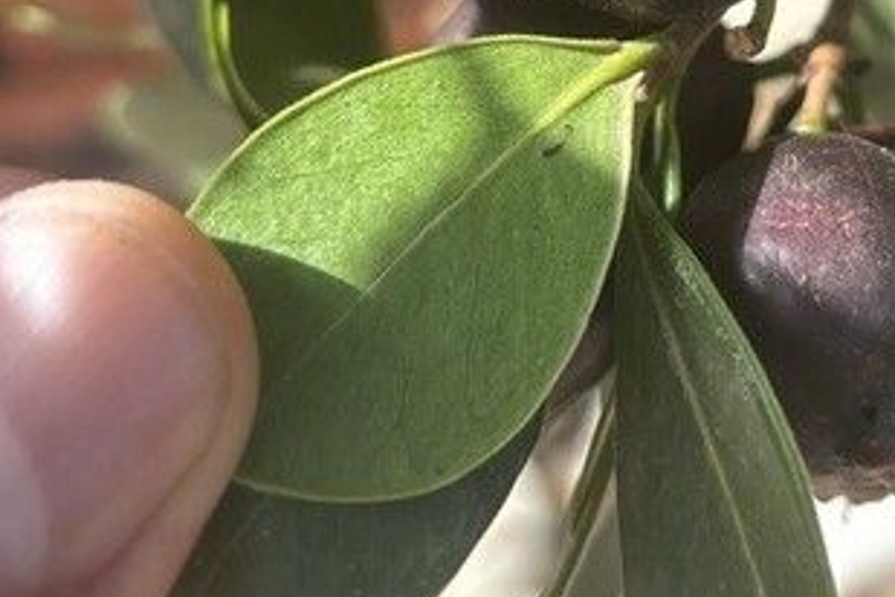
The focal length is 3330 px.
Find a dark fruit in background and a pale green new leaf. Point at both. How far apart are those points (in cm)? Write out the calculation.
Dark fruit in background: at (847, 302), depth ≈ 18.6 cm
Pale green new leaf: at (421, 253), depth ≈ 18.7 cm
Gap in the image plane ≈ 2.4 cm
Depth gap = 18.7 - 18.6 = 0.1 cm
Straight-line distance = √(gap in the image plane² + depth gap²) = √(2.4² + 0.1²) = 2.4 cm
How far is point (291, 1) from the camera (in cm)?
23.6
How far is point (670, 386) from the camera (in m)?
0.188
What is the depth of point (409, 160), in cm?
18.9
